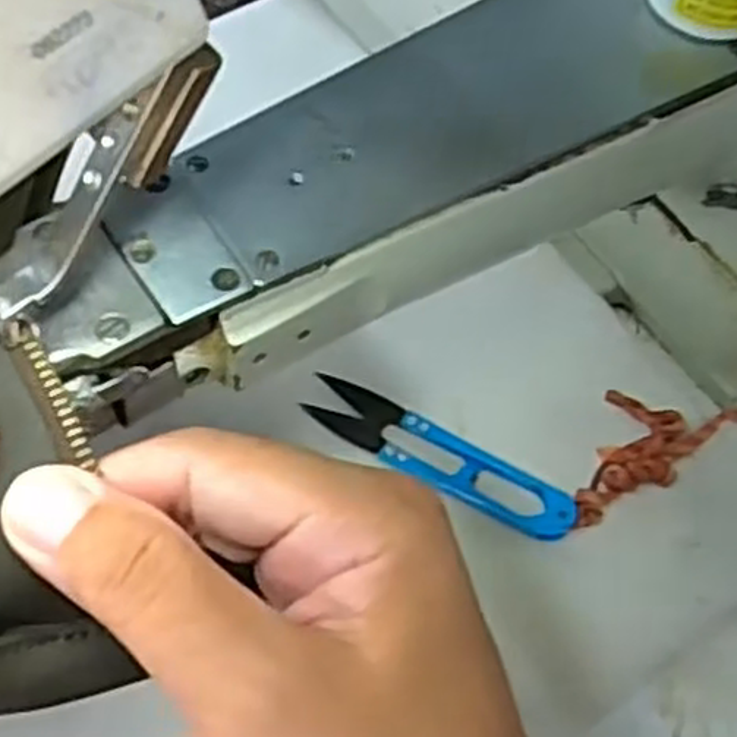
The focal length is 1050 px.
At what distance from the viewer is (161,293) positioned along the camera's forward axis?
23.9 cm

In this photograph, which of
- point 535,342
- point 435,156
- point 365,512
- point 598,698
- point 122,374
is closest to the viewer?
point 365,512

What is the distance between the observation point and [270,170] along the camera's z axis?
25.7 centimetres

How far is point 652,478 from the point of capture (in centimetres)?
36.0

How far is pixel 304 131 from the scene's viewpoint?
263mm

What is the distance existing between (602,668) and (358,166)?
183mm

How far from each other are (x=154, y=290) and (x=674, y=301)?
23.3 centimetres

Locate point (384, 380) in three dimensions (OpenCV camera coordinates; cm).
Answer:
(0.6, 0.4, 38.4)

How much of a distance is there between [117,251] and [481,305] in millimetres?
181

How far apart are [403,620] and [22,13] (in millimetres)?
130

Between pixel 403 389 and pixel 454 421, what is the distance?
22 mm

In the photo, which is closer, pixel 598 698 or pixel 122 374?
pixel 122 374

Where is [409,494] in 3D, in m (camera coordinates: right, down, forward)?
(0.009, 0.026, 0.220)

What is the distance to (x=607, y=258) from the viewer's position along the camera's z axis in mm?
423

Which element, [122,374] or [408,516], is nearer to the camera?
[408,516]

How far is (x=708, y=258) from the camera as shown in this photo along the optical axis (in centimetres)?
37.6

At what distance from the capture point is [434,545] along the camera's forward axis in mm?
212

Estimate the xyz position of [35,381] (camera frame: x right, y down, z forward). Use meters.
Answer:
(-0.070, 0.003, 0.221)

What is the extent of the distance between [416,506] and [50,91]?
0.402 ft

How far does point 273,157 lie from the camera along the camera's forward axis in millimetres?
259

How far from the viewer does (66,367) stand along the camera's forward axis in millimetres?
229

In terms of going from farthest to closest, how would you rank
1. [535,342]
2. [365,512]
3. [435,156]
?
1. [535,342]
2. [435,156]
3. [365,512]

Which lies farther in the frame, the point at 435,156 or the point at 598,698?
the point at 598,698
